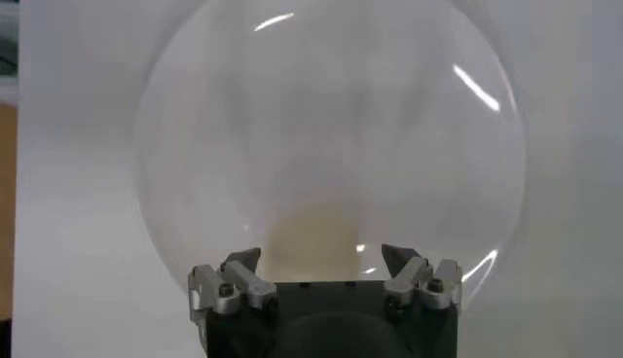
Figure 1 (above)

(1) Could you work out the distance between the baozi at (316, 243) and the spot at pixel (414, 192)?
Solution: Roughly 3.8 inches.
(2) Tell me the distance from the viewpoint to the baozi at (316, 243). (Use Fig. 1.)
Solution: Roughly 10.9 inches.
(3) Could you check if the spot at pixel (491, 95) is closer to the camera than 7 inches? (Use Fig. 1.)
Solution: Nope.
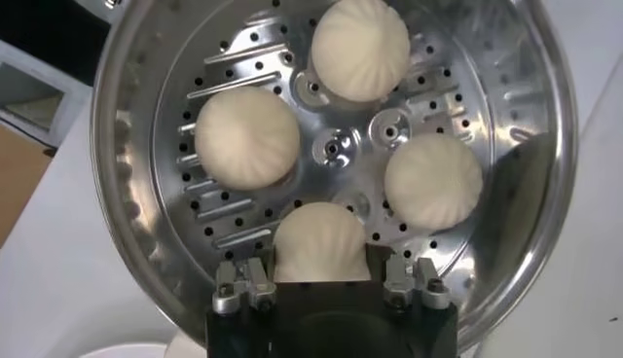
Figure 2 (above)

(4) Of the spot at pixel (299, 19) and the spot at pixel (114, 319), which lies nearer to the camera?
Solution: The spot at pixel (299, 19).
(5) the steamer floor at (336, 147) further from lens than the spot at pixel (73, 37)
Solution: Nope.
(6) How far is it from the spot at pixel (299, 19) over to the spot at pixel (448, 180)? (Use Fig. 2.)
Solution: Roughly 6.5 inches.
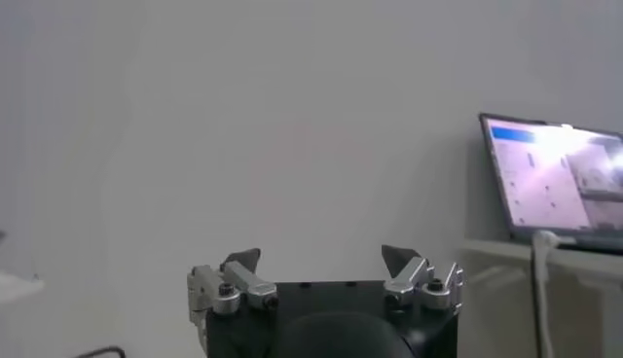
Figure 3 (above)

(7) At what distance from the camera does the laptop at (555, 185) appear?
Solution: Roughly 23.8 inches.
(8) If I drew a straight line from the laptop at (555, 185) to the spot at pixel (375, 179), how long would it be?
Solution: Roughly 13.5 inches.
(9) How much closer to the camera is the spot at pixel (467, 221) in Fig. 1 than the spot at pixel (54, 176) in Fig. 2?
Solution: 3.7 inches.
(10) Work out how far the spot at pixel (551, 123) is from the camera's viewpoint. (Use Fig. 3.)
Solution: Roughly 26.4 inches.
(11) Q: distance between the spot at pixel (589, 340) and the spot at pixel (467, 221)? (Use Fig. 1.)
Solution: Roughly 6.8 inches.
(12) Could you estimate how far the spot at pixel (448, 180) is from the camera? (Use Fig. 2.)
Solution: Roughly 8.7 inches.
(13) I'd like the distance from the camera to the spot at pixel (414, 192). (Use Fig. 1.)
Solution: Roughly 11.1 inches.
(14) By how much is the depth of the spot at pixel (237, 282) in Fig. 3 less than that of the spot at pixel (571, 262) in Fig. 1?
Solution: 5.2 inches.
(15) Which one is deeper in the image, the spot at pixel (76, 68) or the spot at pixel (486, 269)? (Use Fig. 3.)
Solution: The spot at pixel (486, 269).
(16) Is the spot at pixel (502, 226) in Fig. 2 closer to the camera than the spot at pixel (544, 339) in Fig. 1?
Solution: Yep.
